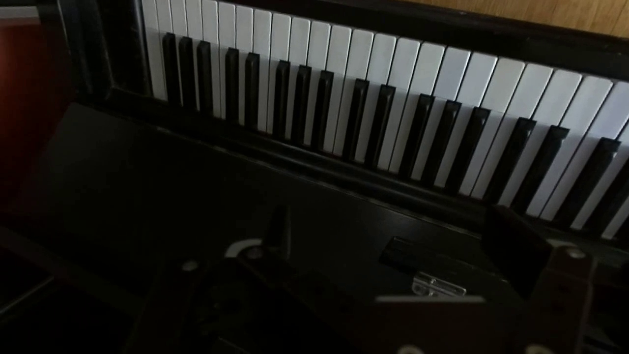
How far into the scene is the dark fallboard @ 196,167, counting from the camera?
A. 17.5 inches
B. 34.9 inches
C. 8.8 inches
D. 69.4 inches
A.
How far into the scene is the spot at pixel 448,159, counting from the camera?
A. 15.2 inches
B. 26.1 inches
A.
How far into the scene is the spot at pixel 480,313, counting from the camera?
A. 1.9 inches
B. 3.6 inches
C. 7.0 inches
B.
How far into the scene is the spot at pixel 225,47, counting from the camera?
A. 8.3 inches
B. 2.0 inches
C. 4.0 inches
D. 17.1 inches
D.
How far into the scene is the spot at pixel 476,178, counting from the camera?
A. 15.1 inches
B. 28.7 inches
A.
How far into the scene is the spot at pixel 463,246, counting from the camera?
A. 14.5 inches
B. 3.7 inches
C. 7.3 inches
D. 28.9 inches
A.
